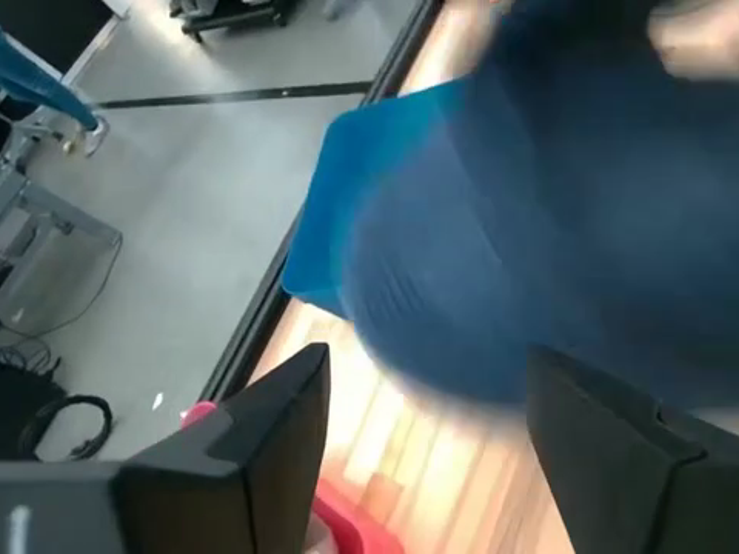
Distance to the spot at pixel (456, 319) exceeds distance to the hat at (610, 216) by how much?
22 millimeters
Work out which of the spot at pixel (156, 97) and the spot at pixel (485, 374) is closer to the camera.
the spot at pixel (485, 374)
Is the spot at pixel (724, 220) set back farther from the camera than the spot at pixel (222, 310)?
no
If I'm looking through this camera, how far away is the spot at pixel (451, 425)?
336 millimeters
In the actual world, the spot at pixel (724, 220) is how far from the hat at (610, 216)?
23 millimeters
